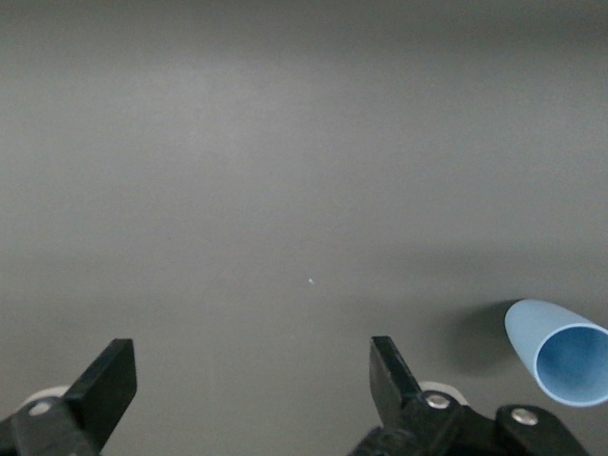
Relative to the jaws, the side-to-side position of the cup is 322 millimetres to the right.
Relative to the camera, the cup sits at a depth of 441 millimetres.
